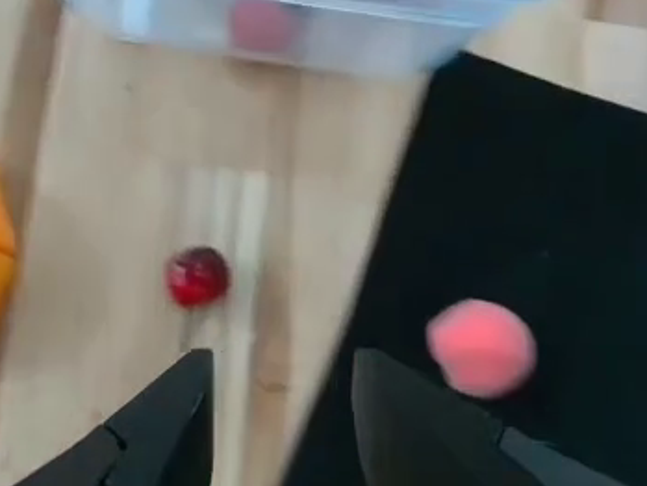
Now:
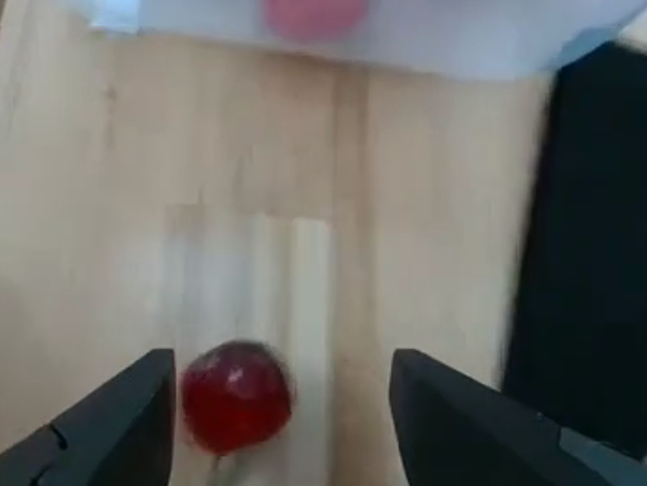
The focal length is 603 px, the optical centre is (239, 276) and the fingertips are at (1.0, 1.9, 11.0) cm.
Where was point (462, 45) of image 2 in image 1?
[365, 54]
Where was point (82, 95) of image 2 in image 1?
[112, 88]
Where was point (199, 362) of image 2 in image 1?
[177, 257]
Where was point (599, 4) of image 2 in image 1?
[450, 30]
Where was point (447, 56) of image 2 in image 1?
[355, 62]
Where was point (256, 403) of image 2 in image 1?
[210, 280]
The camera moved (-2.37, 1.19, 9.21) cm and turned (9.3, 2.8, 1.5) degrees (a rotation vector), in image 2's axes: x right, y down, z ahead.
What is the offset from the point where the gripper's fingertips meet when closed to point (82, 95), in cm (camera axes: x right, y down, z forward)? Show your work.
Match in image 1: (112, 88)
Lens distortion: small
With the camera's turn undone = (112, 88) rotated by (-9.3, -2.8, -1.5) degrees = (82, 193)
Disparity in y = 193 - 95 = 98 px
Pixels from centre = 193 - 276 = -83 px
Depth = (focal length * move down - pixels from centre * move ahead) / disparity = (603 * 1.19 - (-83) * 9.21) / 98 = (717.57 - (-764.43)) / 98 = 1482 / 98 = 15.1 cm
Right of the camera = (x - centre x) * depth / focal length = (82 - 239) * 15.1 / 603 = -3.9 cm
Down from the camera = (y - centre y) * depth / focal length = (95 - 276) * 15.1 / 603 = -4.5 cm
Offset = (right, down, depth) - fingertips = (-3.9, -4.5, 15.1) - (1.0, 1.9, 11.0) = (-4.9, -6.4, 4.1) cm
Between the fingers? no
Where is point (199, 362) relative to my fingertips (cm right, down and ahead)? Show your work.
Match in image 1: (177, 257)
Lens distortion: small
With the camera's turn undone = (177, 257) rotated by (-9.3, -2.8, -1.5) degrees = (147, 358)
Disparity in x = 147 - 199 = -52 px
Pixels from centre = 147 - 239 = -92 px
Depth = (focal length * move right - pixels from centre * move ahead) / disparity = (603 * (-2.37) - (-92) * 9.21) / (-52) = (-1429.11 - (-847.32)) / (-52) = -581.79 / (-52) = 11.2 cm
Right of the camera = (x - centre x) * depth / focal length = (199 - 239) * 11.2 / 603 = -0.7 cm
Down from the camera = (y - centre y) * depth / focal length = (362 - 276) * 11.2 / 603 = 1.6 cm
Offset = (right, down, depth) - fingertips = (-0.7, 1.6, 11.2) - (1.0, 1.9, 11.0) = (-1.7, -0.3, 0.2) cm
Between the fingers? yes
